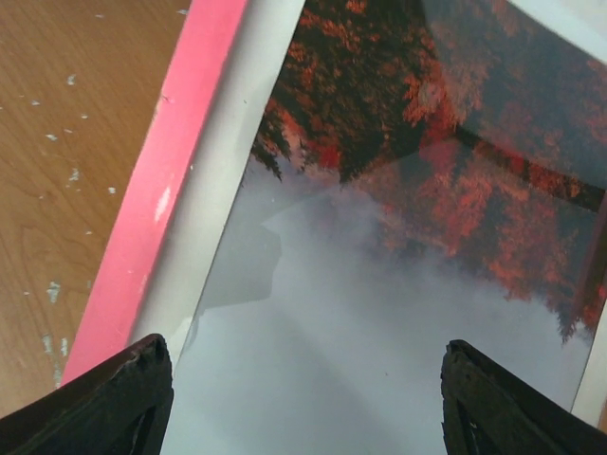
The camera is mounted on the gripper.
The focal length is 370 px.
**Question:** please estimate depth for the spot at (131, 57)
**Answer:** about 30.0 cm

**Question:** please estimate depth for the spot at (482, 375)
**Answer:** about 7.2 cm

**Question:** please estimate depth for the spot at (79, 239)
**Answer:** about 24.1 cm

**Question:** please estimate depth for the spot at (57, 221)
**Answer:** about 24.1 cm

